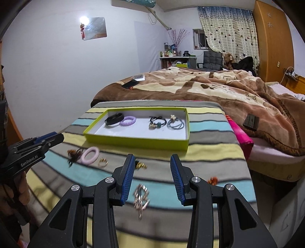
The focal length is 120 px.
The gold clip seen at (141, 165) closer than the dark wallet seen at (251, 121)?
yes
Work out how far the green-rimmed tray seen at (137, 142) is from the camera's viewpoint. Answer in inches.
10.1 in from the camera.
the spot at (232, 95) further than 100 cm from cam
no
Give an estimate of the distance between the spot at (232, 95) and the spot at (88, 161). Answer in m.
Best guess: 0.842 m.
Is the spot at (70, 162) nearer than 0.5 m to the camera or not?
yes
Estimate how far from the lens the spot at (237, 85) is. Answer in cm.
It's roughly 78.7 cm from the lens.
